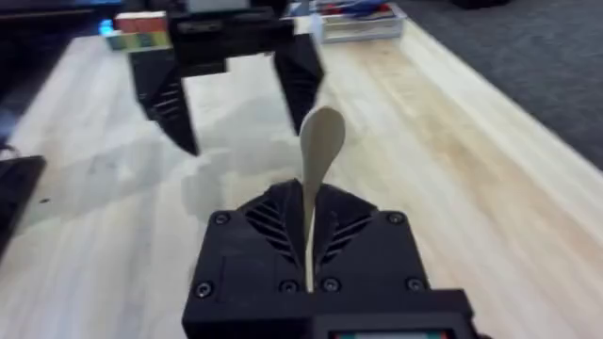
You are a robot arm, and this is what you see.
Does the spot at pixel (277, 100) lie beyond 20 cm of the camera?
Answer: yes
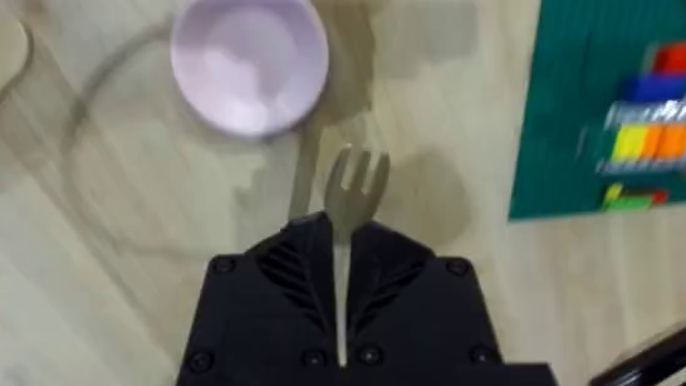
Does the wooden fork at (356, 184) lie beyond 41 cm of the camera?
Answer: no
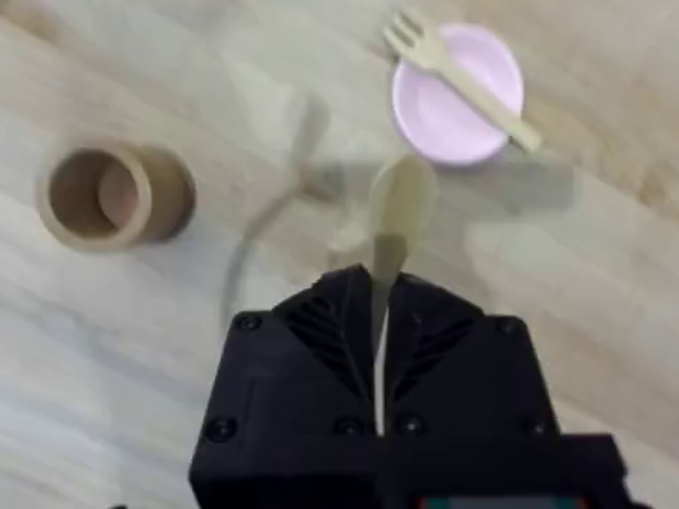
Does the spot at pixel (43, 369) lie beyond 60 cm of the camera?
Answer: no
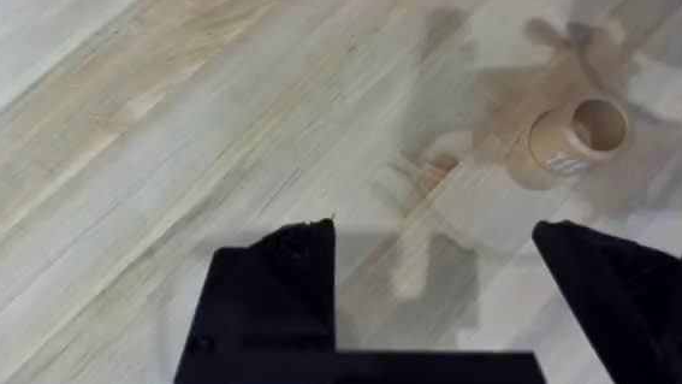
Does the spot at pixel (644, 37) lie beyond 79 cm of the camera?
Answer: no
